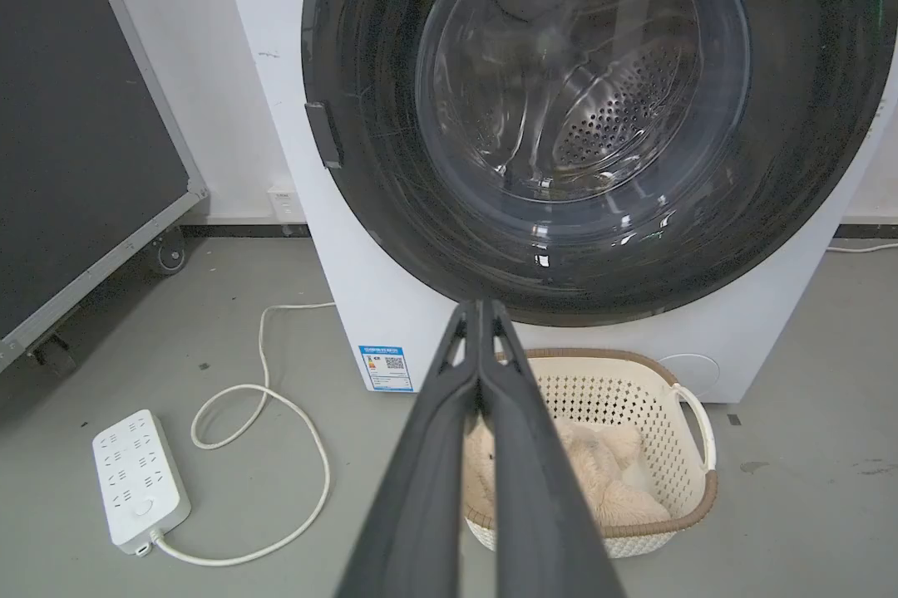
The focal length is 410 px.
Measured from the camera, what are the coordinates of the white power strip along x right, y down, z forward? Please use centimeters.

(-50.3, 30.3, 57.0)

